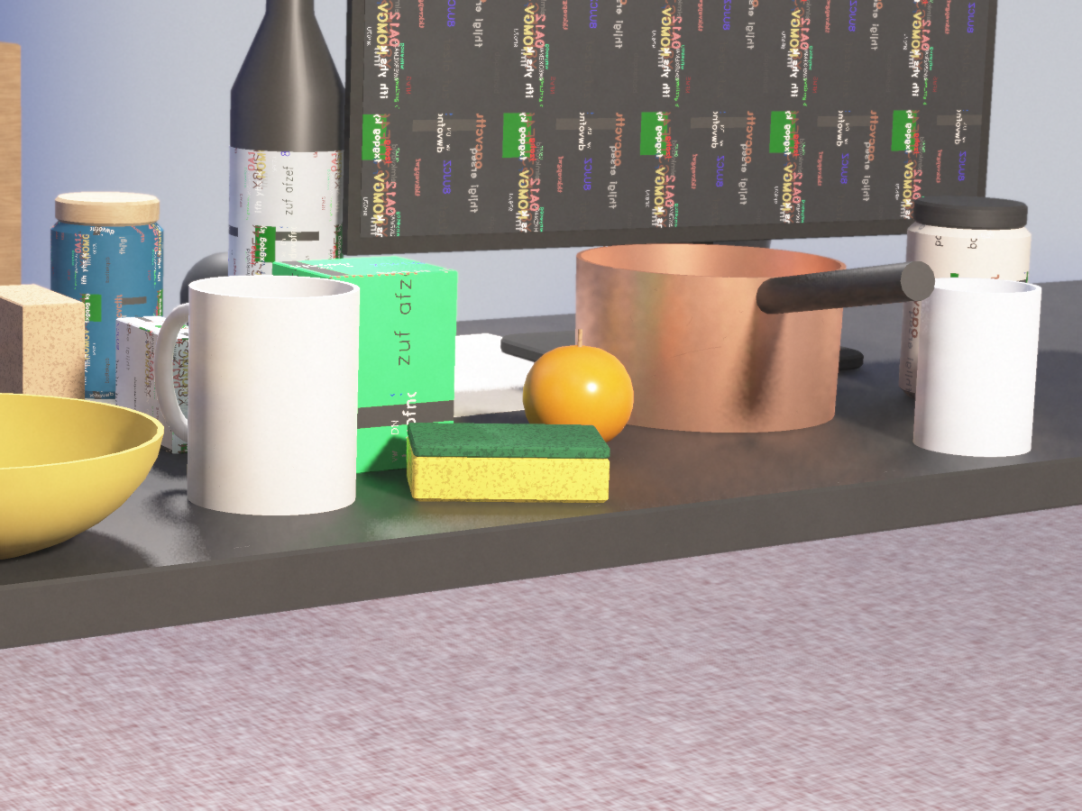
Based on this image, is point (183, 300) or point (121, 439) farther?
point (183, 300)

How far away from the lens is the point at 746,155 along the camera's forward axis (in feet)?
6.125

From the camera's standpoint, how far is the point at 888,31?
1.913 meters

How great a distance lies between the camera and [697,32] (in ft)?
5.998

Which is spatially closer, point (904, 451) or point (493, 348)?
point (904, 451)

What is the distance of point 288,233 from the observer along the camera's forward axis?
5.606ft

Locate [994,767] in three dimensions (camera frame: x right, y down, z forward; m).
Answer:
(0.688, 0.549, 4.001)

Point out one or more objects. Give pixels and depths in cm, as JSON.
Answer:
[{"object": "pot", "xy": [728, 329], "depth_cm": 158.4}, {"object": "mug", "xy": [977, 367], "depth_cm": 154.2}]

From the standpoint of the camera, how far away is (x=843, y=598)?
16.398ft

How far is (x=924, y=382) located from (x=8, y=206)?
3.603 m

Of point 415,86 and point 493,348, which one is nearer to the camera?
point 415,86

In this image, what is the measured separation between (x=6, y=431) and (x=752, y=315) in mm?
473

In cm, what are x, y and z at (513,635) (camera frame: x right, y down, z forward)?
(-4.9, 40.7, 465.8)

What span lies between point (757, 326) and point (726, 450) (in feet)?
0.287

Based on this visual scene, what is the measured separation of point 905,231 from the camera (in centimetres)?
195.3

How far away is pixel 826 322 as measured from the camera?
1621mm

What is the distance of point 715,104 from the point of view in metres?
1.846

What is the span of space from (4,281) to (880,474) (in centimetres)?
367.8
